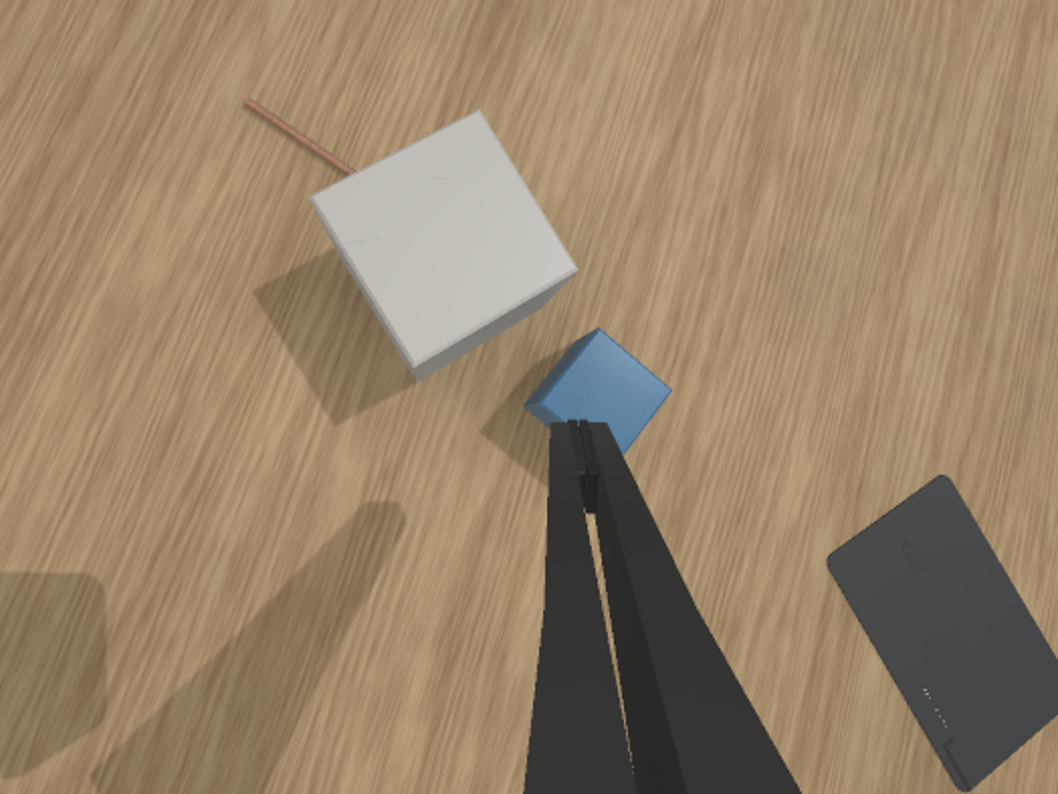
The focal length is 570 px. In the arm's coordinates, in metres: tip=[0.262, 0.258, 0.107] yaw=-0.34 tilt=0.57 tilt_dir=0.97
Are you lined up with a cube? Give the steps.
Cube: at (600, 388)
Where the gripper would land: (516, 433)
Gap right in the picture ~ 0.019 m
Gap up in the picture ~ 0.012 m
Picture right, in the arm's axes = (cos(yaw), sin(yaw)) = (cos(-0.34), sin(-0.34)) = (0.943, -0.333)
Picture up, in the arm's axes = (-sin(yaw), cos(yaw)) = (0.333, 0.943)
Move = gap right * picture right + gap up * picture up = 0.019 * (0.943, -0.333) + 0.012 * (0.333, 0.943) = (0.022, 0.005) m
Goal = tip + move = (0.262, 0.258) + (0.022, 0.005) = (0.284, 0.263) m
Length of the move = sqrt(0.022**2 + 0.005**2) = 0.023 m
Lined up (within 0.02 m)? 0.023 >= 0.02, so no
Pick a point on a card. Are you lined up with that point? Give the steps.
Card: at (951, 631)
Where the gripper would land: (516, 433)
Gap right in the picture ~ 0.143 m
Gap up in the picture ~ -0.064 m
Picture right, in the arm's axes = (cos(yaw), sin(yaw)) = (cos(-0.34), sin(-0.34)) = (0.943, -0.333)
Picture up, in the arm's axes = (-sin(yaw), cos(yaw)) = (0.333, 0.943)
Move = gap right * picture right + gap up * picture up = 0.143 * (0.943, -0.333) + (-0.064) * (0.333, 0.943) = (0.114, -0.108) m
Goal = tip + move = (0.262, 0.258) + (0.114, -0.108) = (0.376, 0.150) m
Length of the move = sqrt(0.114**2 + (-0.108)**2) = 0.157 m
Lined up (within 0.02 m)? 0.157 >= 0.02, so no
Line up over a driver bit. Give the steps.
Driver bit: at (297, 136)
Where the gripper would land: (516, 433)
Gap right in the picture ~ -0.066 m
Gap up in the picture ~ 0.088 m
Picture right, in the arm's axes = (cos(yaw), sin(yaw)) = (cos(-0.34), sin(-0.34)) = (0.943, -0.333)
Picture up, in the arm's axes = (-sin(yaw), cos(yaw)) = (0.333, 0.943)
Move = gap right * picture right + gap up * picture up = -0.066 * (0.943, -0.333) + 0.088 * (0.333, 0.943) = (-0.033, 0.105) m
Goal = tip + move = (0.262, 0.258) + (-0.033, 0.105) = (0.229, 0.363) m
Length of the move = sqrt((-0.033)**2 + 0.105**2) = 0.110 m
Lined up before moving (within 0.02 m)? 0.110 >= 0.02, so no
